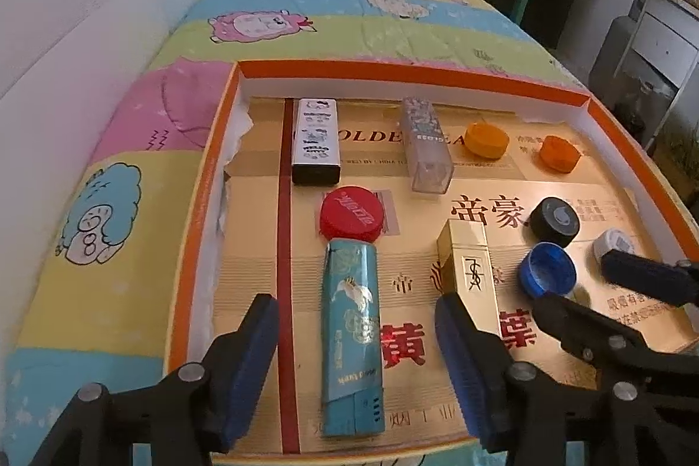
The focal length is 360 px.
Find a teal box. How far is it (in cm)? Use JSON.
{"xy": [352, 384], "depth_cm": 11.8}
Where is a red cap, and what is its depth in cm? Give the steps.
Location: (352, 212)
Endpoints: (320, 211), (384, 215)
Size in pixels = √((384 - 320)² + (215 - 211)²) = 64 px
Physical size ≈ 2.9 cm
Distance = focal length · physical size / size in pixels = 360 · 2.9 / 64 = 16.3 cm
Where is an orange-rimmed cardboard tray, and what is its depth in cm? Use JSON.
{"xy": [273, 246], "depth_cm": 16.2}
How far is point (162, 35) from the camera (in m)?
0.331
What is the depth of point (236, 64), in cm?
21.6
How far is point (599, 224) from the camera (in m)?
0.202
